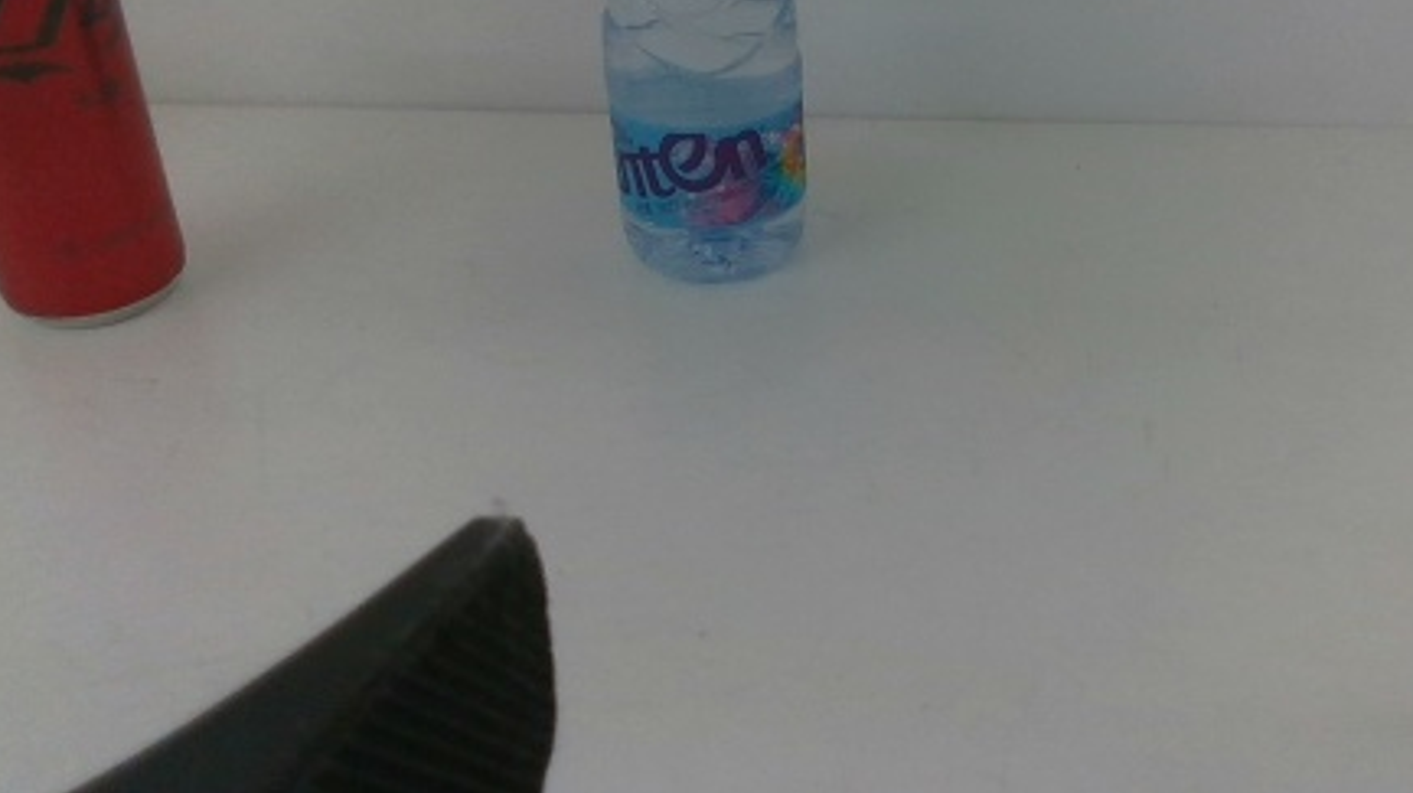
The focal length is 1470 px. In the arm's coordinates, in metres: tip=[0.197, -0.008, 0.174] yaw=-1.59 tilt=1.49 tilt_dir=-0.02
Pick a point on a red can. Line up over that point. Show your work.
Red can: at (21, 70)
Where the gripper would land: below the picture
Gap right in the picture ~ -0.274 m
Gap up in the picture ~ 0.327 m
Picture right, in the arm's axes = (cos(yaw), sin(yaw)) = (cos(-1.59), sin(-1.59)) = (-0.019, -1.000)
Picture up, in the arm's axes = (-sin(yaw), cos(yaw)) = (1.000, -0.019)
Move = gap right * picture right + gap up * picture up = -0.274 * (-0.019, -1.000) + 0.327 * (1.000, -0.019) = (0.332, 0.268) m
Goal = tip + move = (0.197, -0.008) + (0.332, 0.268) = (0.529, 0.260) m
Distance to move = sqrt(0.332**2 + 0.268**2) = 0.427 m
Lined up to begin with (within 0.02 m)? 0.427 >= 0.02, so no
